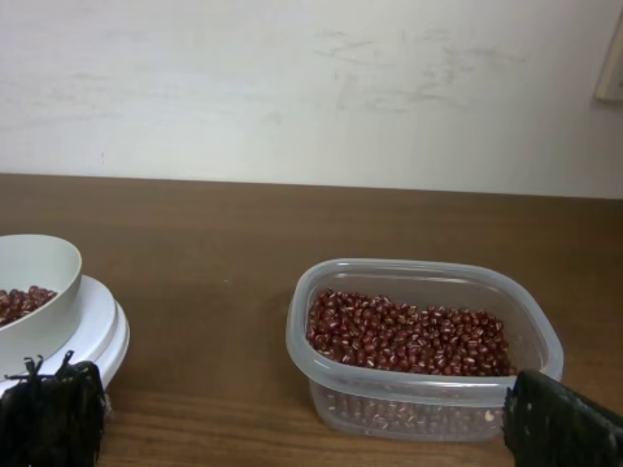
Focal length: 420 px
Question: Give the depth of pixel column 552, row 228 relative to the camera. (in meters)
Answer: 0.526 meters

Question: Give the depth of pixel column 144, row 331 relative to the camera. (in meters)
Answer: 0.353 meters

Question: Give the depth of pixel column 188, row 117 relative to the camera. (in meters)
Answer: 0.592 meters

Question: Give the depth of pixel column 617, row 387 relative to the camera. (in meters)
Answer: 0.312 meters

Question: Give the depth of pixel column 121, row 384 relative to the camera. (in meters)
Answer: 0.304 meters

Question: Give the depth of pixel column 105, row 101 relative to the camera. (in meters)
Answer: 0.589 meters

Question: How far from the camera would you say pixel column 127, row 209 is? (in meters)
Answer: 0.549 meters

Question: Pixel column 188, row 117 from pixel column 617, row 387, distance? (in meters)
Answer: 0.562 meters

